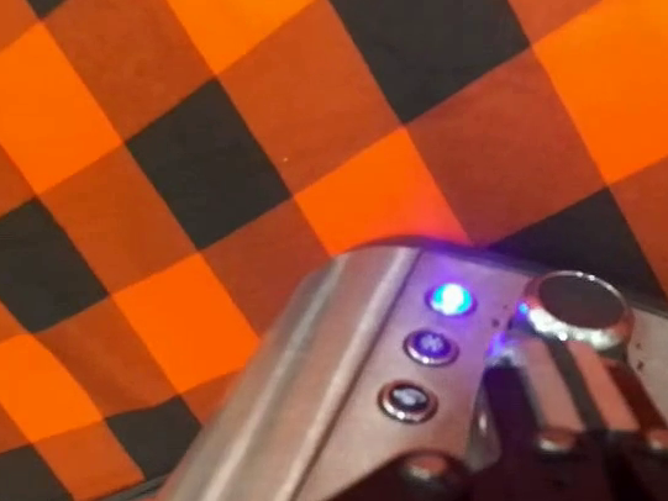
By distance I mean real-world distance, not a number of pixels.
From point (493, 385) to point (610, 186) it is 9.0 centimeters.
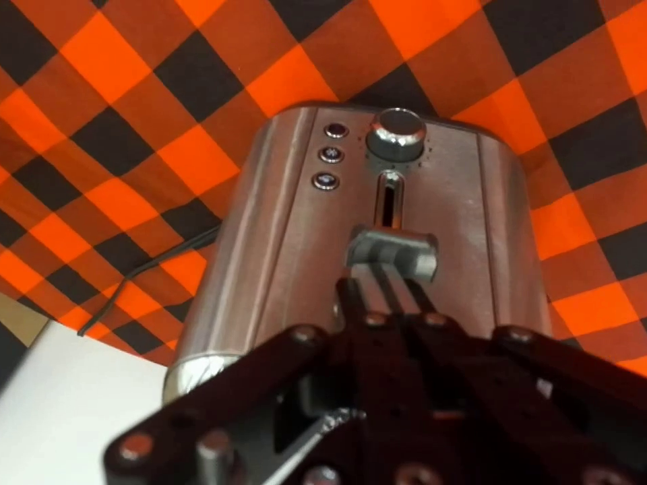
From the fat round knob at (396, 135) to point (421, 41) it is 5.6 centimeters.
